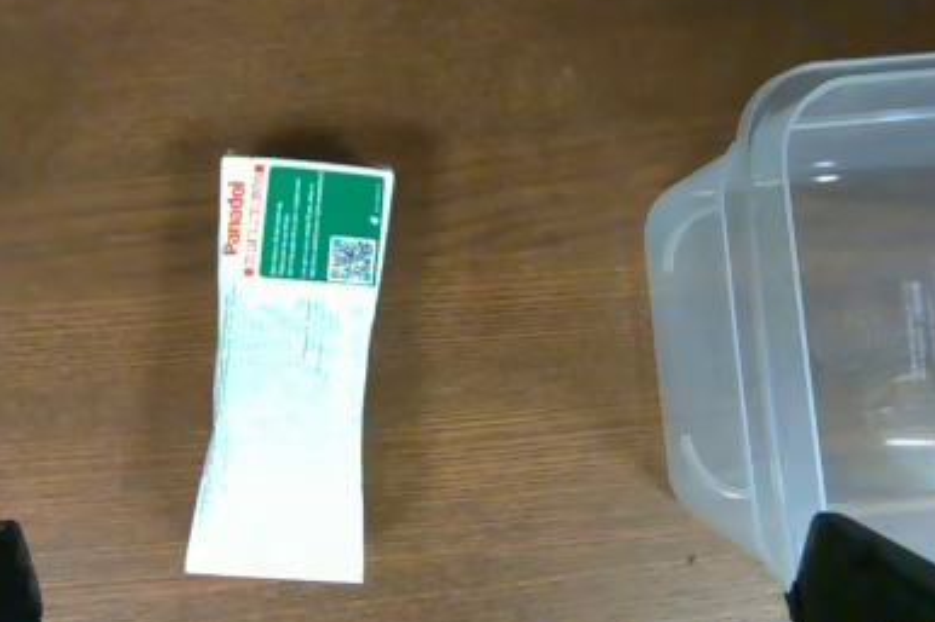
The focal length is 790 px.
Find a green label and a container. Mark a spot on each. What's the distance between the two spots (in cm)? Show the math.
Green label: at (320, 204), depth ≈ 23.1 cm
Container: at (924, 252), depth ≈ 27.4 cm
Difference in the image plane ≈ 20.6 cm
Depth difference = 27.4 − 23.1 = 4.3 cm
Total distance = √(difference in the image plane² + depth difference²) = √(20.6² + 4.3²) = 21.0 cm
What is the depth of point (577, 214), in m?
0.267
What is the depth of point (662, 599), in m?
0.259
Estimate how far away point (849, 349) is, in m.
0.270
